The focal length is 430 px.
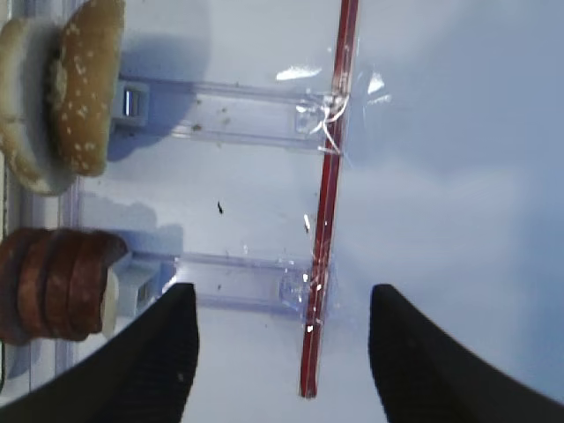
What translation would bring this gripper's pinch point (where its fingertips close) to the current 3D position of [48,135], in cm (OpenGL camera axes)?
(-10.8, 6.2, -7.9)

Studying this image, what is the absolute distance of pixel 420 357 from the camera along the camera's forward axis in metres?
0.081

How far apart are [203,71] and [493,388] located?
0.786 ft

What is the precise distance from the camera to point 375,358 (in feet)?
0.363

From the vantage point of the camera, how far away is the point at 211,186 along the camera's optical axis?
27.7cm

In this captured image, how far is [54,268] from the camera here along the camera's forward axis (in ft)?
0.745

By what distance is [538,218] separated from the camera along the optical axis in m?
0.275

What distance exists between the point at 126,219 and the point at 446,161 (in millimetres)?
208

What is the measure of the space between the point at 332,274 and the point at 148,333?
0.671 ft

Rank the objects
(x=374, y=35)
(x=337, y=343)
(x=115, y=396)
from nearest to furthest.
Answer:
1. (x=115, y=396)
2. (x=374, y=35)
3. (x=337, y=343)

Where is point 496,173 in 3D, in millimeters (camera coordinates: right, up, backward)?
(133, 16, -271)

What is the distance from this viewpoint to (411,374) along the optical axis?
0.280ft

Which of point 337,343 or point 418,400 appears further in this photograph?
point 337,343

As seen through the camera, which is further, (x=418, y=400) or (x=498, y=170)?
(x=498, y=170)

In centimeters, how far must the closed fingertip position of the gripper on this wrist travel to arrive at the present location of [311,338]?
18.2

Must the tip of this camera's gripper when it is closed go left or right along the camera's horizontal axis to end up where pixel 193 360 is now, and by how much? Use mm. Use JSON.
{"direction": "left", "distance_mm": 23}

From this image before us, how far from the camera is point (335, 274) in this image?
28.3 cm

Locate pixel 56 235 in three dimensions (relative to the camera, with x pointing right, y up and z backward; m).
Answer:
(-0.125, -0.021, -0.238)

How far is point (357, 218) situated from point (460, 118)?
0.290ft

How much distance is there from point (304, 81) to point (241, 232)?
10.4cm

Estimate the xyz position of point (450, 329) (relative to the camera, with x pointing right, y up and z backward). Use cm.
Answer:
(11.0, -8.7, -28.6)

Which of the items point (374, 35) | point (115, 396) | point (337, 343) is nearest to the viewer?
point (115, 396)

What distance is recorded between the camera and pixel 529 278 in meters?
0.280

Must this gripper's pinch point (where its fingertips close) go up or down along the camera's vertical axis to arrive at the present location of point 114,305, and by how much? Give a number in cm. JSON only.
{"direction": "down", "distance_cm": 2.5}

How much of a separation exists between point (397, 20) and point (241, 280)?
0.622ft

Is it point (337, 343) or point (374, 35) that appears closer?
point (374, 35)

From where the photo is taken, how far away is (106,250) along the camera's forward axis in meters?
0.238
